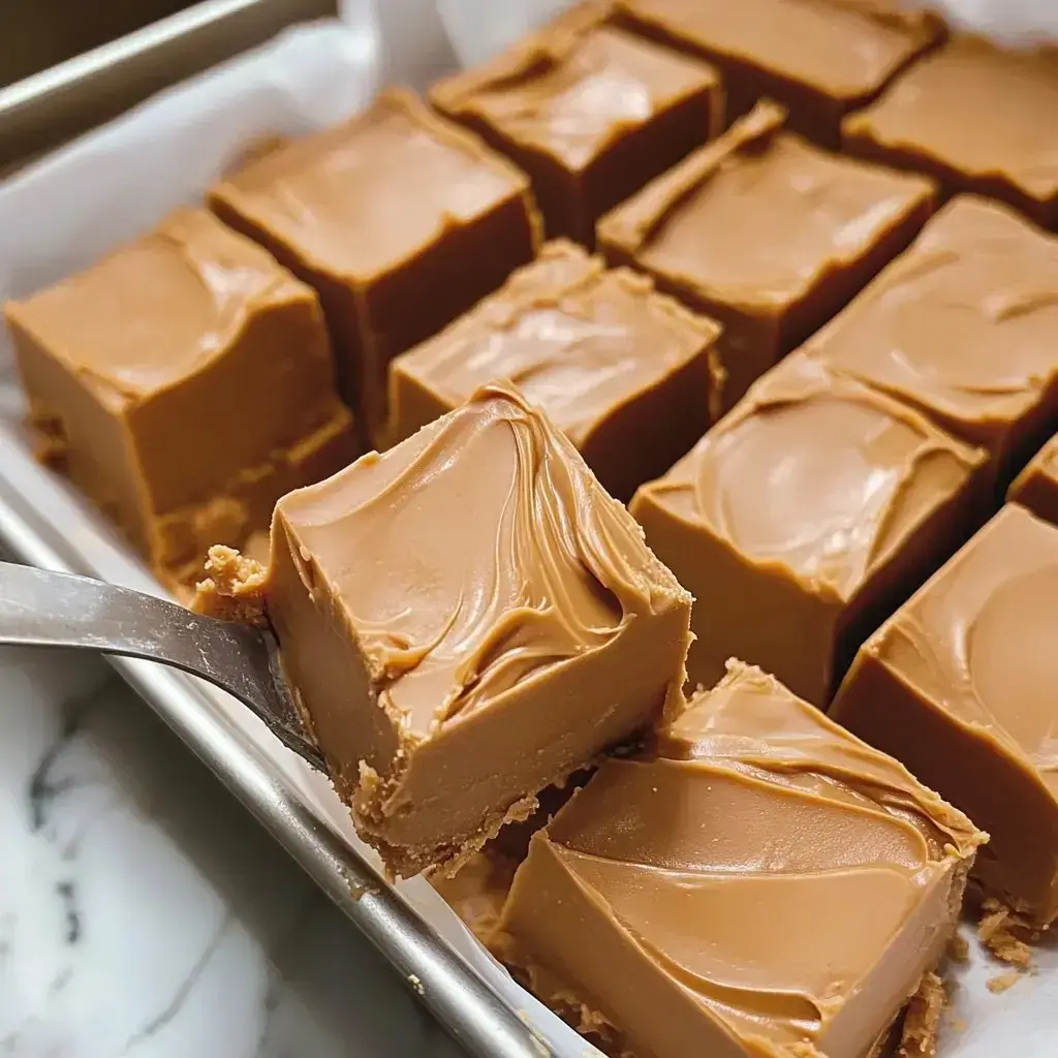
If you stretched a string from the fudge crumb at (231,587) straight to the fudge square at (468,626), how long would it be? Use millimetres.
=> 30 millimeters
At what distance from the camera does the fudge crumb at (231,587) appear? Use millimetres.
=> 198 millimeters
In three-dimensional space, how far apart are the point at (661,904) and the point at (495,481)? Use millimetres.
=> 47 millimeters
the camera and the fudge square at (468,626) more than 260 millimeters apart?
=> no
Depth estimate for the point at (495,481), please. Use millimetres.
=> 193 millimeters
Please tell me the depth of the point at (478,547) as seen from the camera. Use millimetres.
=> 188 millimeters
Tell me the distance between the point at (478,547) and the point at (718,786). Use millimetres.
=> 36 millimeters
What is the distance between the camera and the point at (718,786)? Use millimetres.
=> 193 millimeters
